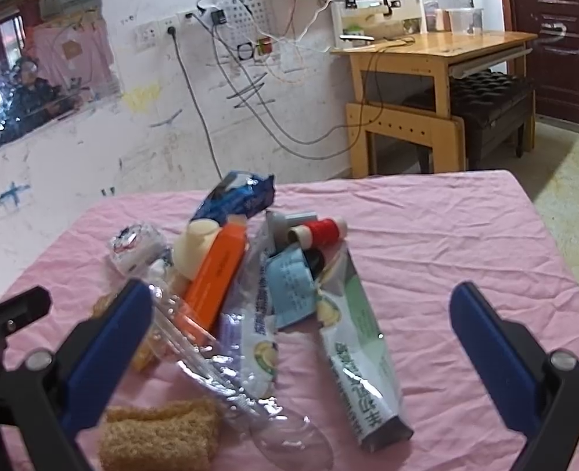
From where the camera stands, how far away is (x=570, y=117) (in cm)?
191.0

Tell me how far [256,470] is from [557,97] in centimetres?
287.1

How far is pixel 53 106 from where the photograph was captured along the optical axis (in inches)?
40.57

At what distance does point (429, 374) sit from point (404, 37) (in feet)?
6.34

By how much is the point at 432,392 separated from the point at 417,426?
0.078ft

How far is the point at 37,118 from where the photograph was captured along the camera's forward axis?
1.01 metres

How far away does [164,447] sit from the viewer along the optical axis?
0.15 meters

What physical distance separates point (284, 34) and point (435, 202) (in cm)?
136.6

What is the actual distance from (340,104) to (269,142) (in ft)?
1.44

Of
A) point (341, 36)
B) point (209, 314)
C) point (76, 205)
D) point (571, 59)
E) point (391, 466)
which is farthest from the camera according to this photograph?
point (571, 59)

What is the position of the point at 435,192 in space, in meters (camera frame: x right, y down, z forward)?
(0.153, -0.042, 0.351)

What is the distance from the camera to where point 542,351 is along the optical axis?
0.235ft

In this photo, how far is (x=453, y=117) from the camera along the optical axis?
50.74 inches

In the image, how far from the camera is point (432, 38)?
1.51 m

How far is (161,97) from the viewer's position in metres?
1.25

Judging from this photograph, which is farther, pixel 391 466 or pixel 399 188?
pixel 399 188

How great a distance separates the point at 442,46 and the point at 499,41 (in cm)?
35.7

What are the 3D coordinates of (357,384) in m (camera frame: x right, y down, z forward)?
(0.034, 0.078, 0.173)

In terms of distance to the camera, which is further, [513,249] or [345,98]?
[345,98]

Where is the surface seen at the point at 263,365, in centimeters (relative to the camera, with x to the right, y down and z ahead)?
(-1.6, 7.9, 20.7)

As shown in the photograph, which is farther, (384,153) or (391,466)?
(384,153)

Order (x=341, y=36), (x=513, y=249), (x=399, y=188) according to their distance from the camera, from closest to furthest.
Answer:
1. (x=513, y=249)
2. (x=399, y=188)
3. (x=341, y=36)

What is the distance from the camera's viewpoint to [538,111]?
2121mm
